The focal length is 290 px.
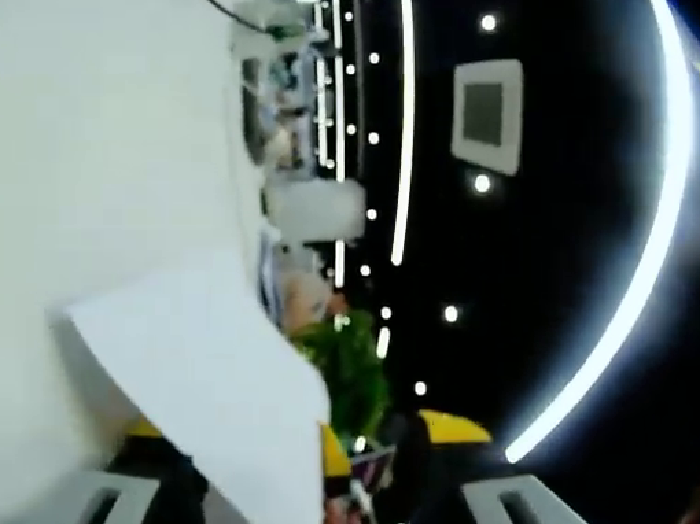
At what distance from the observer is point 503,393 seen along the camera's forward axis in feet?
8.382

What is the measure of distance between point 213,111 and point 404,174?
13.442ft

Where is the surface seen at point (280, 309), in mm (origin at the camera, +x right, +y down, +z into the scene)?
(-171, 116, 707)

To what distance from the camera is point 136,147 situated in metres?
0.100

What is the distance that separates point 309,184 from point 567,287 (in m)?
4.723

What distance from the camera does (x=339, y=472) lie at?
19.6 centimetres

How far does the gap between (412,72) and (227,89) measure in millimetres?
3872

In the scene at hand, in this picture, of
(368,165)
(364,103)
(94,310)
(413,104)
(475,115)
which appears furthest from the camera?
(368,165)

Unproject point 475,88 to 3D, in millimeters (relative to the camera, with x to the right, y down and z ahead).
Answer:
(1181, -1587, 2176)

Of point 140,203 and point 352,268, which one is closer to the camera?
point 140,203

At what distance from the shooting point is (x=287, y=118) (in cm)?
348.8

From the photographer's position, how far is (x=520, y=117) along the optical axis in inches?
70.14

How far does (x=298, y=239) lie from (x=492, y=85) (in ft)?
14.451

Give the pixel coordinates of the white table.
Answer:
(21, 217)

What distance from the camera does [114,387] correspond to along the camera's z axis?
2.70 inches

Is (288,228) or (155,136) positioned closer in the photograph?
(155,136)

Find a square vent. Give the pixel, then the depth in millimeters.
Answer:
(487,114), 2134 millimeters

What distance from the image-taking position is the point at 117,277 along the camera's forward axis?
0.273ft

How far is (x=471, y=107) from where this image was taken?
2320 mm

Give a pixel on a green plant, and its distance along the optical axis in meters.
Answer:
(350, 361), 0.555 meters
